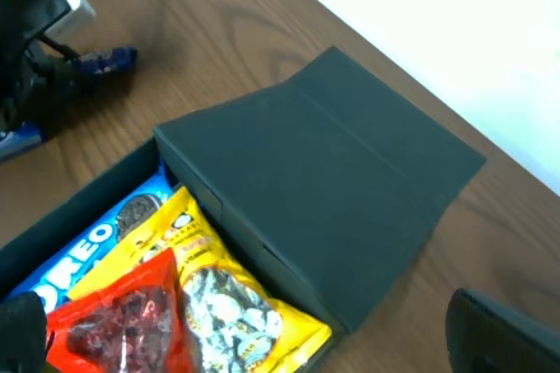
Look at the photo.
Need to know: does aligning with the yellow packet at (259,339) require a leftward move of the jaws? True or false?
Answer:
false
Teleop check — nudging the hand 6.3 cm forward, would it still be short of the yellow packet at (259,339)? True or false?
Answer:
true
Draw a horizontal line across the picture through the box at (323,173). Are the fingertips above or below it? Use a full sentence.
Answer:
The fingertips appear below the box at (323,173) in the picture.
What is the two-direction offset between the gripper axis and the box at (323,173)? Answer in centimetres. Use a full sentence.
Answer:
The alignment correction needed for the box at (323,173) in the end effector's frame is 7.0 cm right and 7.5 cm down.
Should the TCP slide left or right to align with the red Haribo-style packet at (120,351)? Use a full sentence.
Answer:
Aligning the TCP with the red Haribo-style packet at (120,351) requires a shift to the left.
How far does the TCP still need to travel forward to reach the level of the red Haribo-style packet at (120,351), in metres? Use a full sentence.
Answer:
Along the gripper's pointing direction, the red Haribo-style packet at (120,351) lies ahead of the fingertips by 0.108 m.
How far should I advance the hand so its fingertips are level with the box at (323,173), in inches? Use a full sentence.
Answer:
Along where the gripper points, the separation between its tips and the box at (323,173) is 9.7 in.
